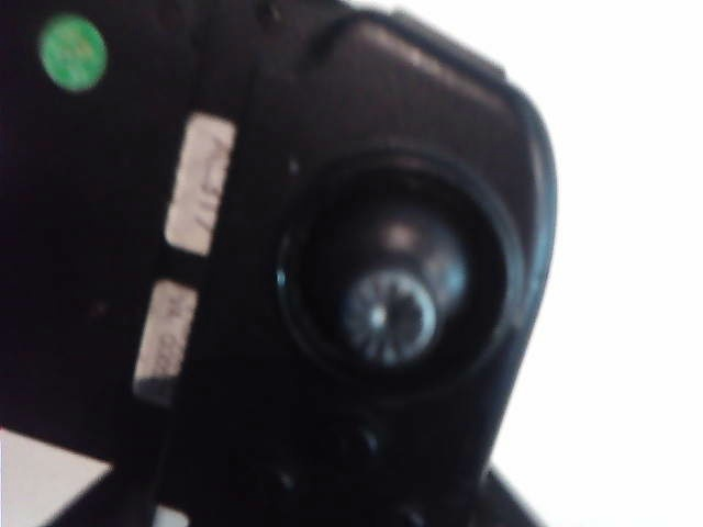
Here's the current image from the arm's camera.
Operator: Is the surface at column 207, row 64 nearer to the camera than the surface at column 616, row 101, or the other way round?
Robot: surface at column 207, row 64
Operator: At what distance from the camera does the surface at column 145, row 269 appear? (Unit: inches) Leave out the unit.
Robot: 2.9
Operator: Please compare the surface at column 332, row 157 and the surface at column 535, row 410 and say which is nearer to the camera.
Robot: surface at column 332, row 157
